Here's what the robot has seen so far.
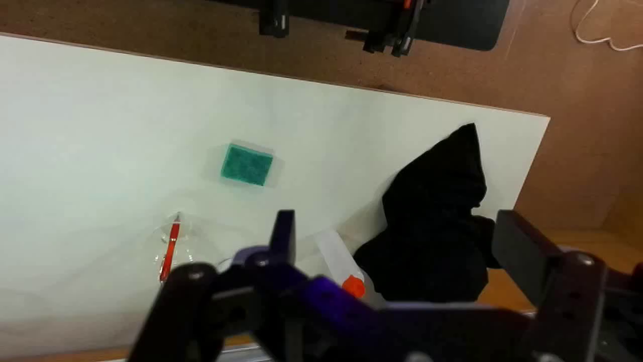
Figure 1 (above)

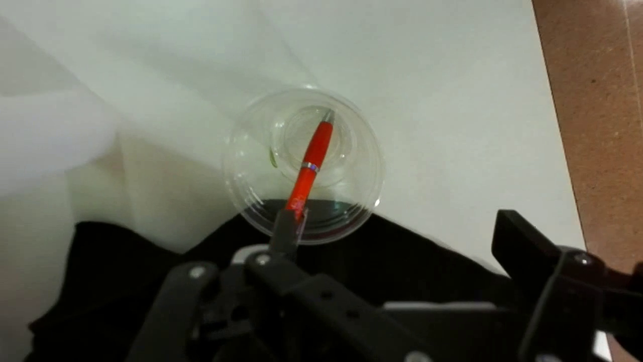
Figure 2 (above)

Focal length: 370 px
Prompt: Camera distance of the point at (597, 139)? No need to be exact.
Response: around 40 inches

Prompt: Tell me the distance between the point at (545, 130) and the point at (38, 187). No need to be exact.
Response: around 16 inches

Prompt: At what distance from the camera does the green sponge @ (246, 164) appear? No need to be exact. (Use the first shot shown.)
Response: around 27 inches

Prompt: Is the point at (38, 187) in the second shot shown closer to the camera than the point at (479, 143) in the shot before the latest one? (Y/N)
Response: Y

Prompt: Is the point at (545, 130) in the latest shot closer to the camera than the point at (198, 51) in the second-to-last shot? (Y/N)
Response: Y

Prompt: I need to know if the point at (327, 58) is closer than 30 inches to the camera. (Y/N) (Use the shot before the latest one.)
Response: N

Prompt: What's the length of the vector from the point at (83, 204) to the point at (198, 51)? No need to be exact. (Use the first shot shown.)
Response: around 32 inches

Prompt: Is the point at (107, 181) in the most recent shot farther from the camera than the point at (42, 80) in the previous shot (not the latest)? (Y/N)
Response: N

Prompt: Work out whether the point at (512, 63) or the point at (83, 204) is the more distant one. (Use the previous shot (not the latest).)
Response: the point at (512, 63)

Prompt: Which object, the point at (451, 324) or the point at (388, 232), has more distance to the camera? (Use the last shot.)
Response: the point at (388, 232)

